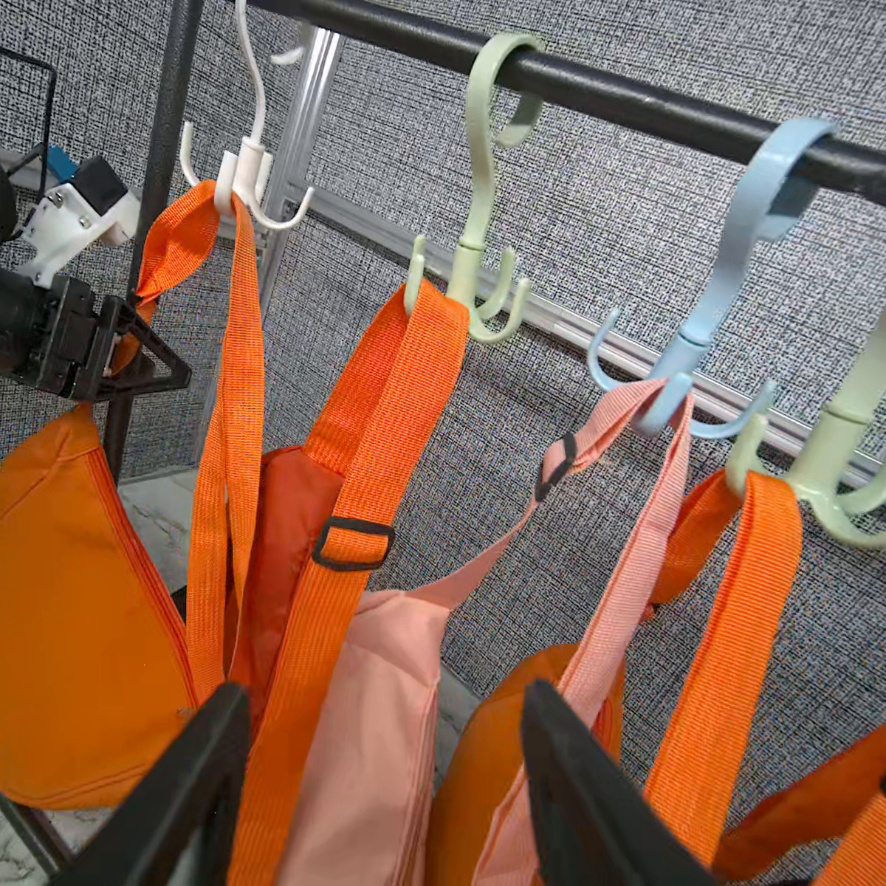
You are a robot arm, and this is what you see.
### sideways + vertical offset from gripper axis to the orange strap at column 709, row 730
12.6 centimeters right and 10.0 centimeters down

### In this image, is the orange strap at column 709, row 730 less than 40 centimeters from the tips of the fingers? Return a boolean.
true

